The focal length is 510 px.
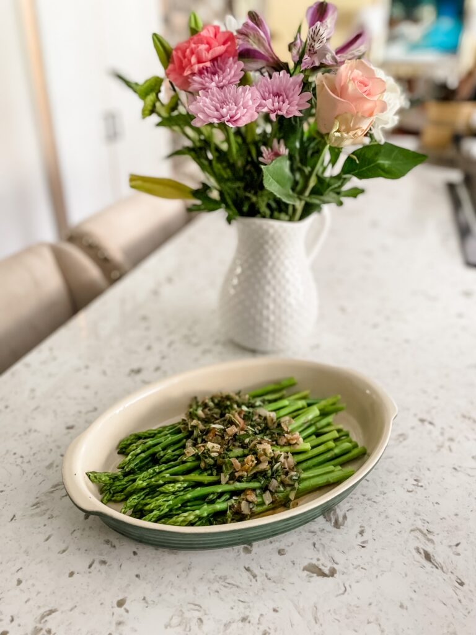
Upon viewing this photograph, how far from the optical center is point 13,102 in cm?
219

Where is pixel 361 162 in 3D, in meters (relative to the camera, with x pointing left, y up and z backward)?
(-0.16, 0.21, -0.67)

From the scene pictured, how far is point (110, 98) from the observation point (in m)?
2.78

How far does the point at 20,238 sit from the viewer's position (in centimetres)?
236

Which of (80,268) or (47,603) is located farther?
(80,268)

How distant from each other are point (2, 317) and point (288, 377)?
0.60m

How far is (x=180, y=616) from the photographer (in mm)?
482

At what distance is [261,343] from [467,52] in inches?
208

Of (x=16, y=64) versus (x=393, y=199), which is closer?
(x=393, y=199)

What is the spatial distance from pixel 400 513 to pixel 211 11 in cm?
444

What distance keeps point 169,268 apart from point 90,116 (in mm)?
1792

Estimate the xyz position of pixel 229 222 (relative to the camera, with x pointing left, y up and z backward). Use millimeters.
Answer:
(12, 139, -740)

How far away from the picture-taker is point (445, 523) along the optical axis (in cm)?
58

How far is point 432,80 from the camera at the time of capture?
7.91ft

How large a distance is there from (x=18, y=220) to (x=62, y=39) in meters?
0.88

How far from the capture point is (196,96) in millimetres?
625

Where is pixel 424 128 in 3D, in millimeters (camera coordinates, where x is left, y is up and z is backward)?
(-860, 871, -2334)

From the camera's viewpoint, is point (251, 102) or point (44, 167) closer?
point (251, 102)

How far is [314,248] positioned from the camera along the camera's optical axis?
89cm

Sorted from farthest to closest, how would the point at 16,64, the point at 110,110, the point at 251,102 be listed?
the point at 110,110 > the point at 16,64 > the point at 251,102

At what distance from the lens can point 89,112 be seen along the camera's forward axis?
2646mm

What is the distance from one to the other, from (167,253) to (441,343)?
73 centimetres

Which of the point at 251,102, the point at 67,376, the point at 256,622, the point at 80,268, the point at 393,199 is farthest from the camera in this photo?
the point at 393,199
